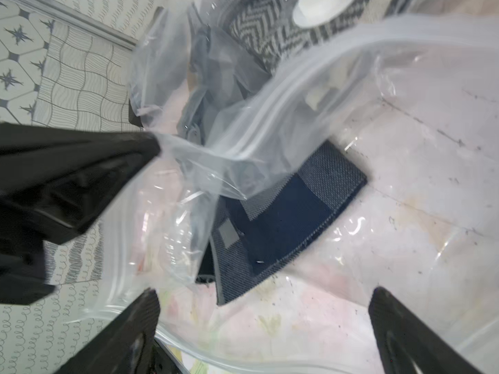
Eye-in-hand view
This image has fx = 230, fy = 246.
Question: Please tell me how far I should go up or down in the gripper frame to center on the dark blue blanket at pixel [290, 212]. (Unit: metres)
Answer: You'd move 0.054 m down.

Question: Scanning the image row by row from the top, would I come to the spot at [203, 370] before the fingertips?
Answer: No.

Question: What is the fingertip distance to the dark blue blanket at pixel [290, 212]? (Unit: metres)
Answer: 0.146 m, roughly.

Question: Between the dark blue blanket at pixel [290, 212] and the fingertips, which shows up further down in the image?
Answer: In the image, the fingertips appear further down.

